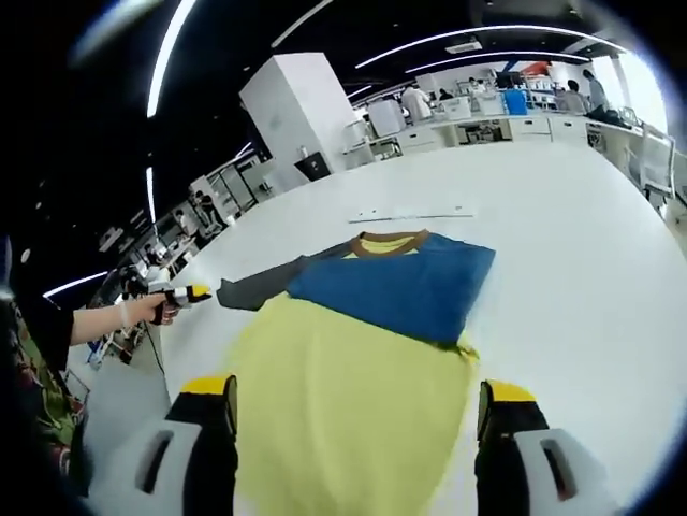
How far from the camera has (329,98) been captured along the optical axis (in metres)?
2.381

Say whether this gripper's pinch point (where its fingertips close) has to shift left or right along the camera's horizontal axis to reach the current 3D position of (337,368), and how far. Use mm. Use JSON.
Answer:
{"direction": "left", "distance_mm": 29}

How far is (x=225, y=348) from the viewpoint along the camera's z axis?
1.097ft

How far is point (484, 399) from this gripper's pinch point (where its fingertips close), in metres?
0.068

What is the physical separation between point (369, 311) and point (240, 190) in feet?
20.201

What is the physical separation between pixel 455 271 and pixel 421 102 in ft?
13.884

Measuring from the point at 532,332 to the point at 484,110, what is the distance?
2.255m

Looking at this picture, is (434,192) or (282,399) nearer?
(282,399)

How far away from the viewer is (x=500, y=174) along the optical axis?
42.1 cm

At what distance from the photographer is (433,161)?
689 millimetres

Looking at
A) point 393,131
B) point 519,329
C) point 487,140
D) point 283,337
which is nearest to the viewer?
point 519,329

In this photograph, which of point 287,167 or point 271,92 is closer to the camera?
point 271,92

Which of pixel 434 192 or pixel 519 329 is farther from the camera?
pixel 434 192

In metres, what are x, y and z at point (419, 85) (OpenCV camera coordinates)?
(1.729, -5.067, 4.321)

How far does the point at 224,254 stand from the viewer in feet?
2.893

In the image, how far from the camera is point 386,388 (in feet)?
0.610

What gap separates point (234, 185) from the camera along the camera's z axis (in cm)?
497.6

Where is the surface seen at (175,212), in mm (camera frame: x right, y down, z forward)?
(-4562, -1585, 4283)

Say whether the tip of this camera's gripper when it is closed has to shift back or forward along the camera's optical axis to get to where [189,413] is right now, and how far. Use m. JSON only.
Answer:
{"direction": "back", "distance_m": 0.069}

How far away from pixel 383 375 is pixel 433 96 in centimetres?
669.0

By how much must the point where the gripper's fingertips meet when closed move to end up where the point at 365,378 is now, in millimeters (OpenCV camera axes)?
(-1, 46, 76)

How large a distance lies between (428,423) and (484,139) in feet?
14.929

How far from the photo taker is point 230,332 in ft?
1.208

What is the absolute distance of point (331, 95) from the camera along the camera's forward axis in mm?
2399

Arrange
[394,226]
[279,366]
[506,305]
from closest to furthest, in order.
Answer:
[506,305], [279,366], [394,226]

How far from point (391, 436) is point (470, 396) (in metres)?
0.072

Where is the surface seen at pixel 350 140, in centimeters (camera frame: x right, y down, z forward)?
(-4.8, -156.3, 231.2)
